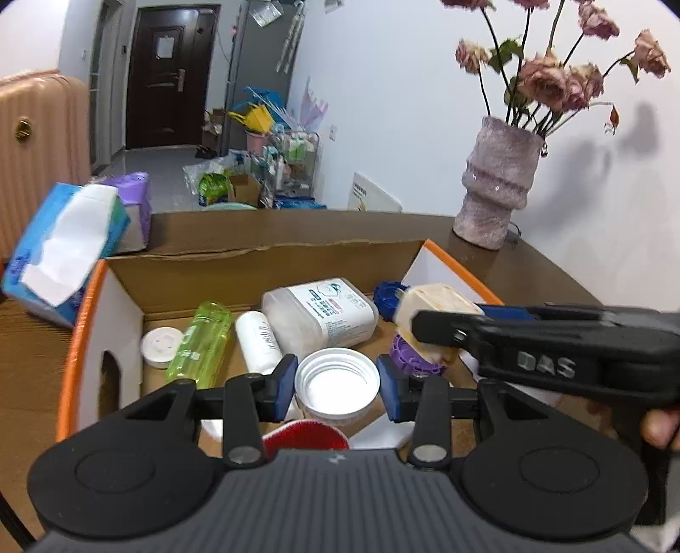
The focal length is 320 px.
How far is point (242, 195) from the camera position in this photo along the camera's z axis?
2103 mm

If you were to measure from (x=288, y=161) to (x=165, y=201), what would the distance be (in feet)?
4.195

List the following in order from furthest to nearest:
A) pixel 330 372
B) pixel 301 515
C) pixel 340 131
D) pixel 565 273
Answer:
pixel 340 131
pixel 565 273
pixel 330 372
pixel 301 515

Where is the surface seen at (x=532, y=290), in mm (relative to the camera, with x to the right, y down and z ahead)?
(324, 10, 462)

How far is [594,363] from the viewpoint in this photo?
8.3 cm

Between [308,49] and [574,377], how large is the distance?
2689 millimetres

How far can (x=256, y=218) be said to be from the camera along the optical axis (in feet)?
1.530

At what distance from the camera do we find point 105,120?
253.6 centimetres

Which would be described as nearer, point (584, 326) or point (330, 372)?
point (584, 326)

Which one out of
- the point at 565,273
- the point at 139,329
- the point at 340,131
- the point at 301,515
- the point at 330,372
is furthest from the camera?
the point at 340,131

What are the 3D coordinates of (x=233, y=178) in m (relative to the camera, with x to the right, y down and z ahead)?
(-0.775, -0.780, 2.172)

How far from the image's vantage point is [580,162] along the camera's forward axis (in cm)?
50.5

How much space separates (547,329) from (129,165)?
411.0 cm

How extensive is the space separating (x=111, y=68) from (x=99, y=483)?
4177 millimetres

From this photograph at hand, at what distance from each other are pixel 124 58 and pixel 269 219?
4.388 m

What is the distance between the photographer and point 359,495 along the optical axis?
4.8 cm

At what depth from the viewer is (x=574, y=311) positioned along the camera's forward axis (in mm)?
147

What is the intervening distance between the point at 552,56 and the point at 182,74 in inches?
178.12

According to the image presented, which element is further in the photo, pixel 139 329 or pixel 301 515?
pixel 139 329

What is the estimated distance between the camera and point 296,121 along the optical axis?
2.246 m

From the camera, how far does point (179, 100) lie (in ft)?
11.130

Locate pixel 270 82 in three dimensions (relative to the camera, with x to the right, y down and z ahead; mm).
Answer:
(-606, -1784, 2362)

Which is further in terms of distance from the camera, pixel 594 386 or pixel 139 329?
pixel 139 329
